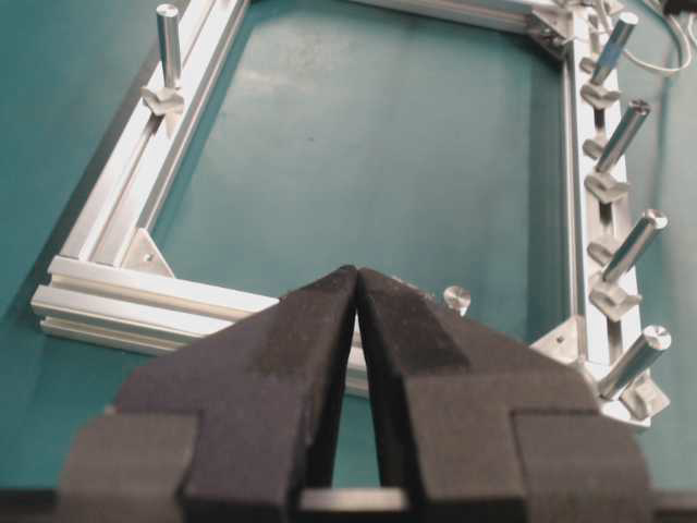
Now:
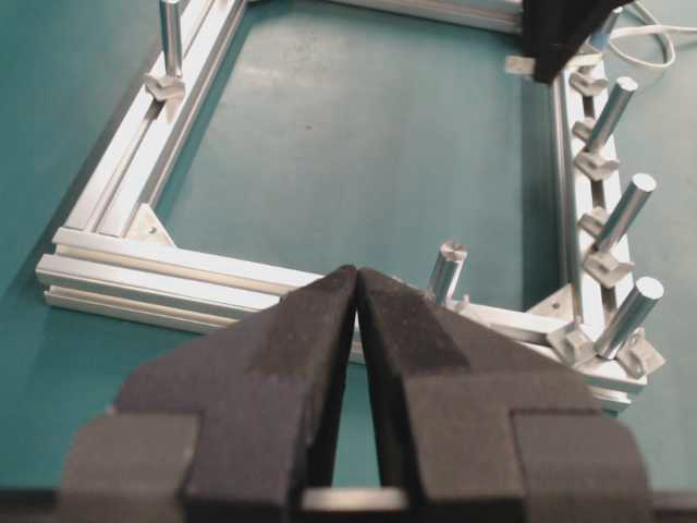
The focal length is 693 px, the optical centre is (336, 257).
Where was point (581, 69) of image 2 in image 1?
[593, 79]
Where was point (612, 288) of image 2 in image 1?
[618, 321]
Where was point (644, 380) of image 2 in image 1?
[647, 422]
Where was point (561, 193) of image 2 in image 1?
[569, 215]
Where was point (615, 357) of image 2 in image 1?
[620, 398]
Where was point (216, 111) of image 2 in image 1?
[216, 121]
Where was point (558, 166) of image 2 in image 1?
[566, 185]
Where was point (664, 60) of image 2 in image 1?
[679, 62]
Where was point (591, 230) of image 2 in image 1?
[599, 259]
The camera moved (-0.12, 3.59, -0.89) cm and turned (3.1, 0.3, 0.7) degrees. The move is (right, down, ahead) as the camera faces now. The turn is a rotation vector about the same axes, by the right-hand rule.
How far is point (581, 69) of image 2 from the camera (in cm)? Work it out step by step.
Match in image 1: (593, 79)
Lens distortion: small
Without the rotation = (593, 79) rotated by (-3.1, -0.3, -0.7) degrees = (584, 116)
Parallax in y = 116 - 69 = 47 px
Pixels from centre = 116 - 257 = -141 px
Depth = (focal length * move down - pixels from centre * move ahead) / parallax = (693 * 3.59 - (-141) * (-0.89)) / 47 = (2487.87 - 125.49) / 47 = 2362.38 / 47 = 50.3 cm
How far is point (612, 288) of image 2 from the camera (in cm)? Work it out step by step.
Match in image 1: (618, 321)
Lens distortion: small
Without the rotation = (618, 321) rotated by (-3.1, -0.3, -0.7) degrees = (617, 355)
Parallax in y = 355 - 288 = 67 px
Pixels from centre = 355 - 257 = 98 px
Depth = (focal length * move down - pixels from centre * move ahead) / parallax = (693 * 3.59 - 98 * (-0.89)) / 67 = (2487.87 - (-87.22)) / 67 = 2575.09 / 67 = 38.4 cm
